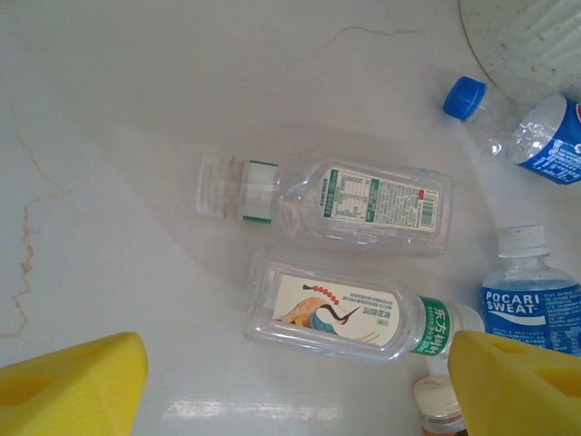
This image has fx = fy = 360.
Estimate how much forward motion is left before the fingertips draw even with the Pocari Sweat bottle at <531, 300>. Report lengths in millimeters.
119
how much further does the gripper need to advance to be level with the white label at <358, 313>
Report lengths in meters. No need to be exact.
0.09
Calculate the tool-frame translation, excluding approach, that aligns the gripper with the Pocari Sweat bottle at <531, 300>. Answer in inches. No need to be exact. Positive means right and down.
[6, 3]
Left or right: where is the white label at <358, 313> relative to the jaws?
right
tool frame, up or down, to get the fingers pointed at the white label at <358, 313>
down
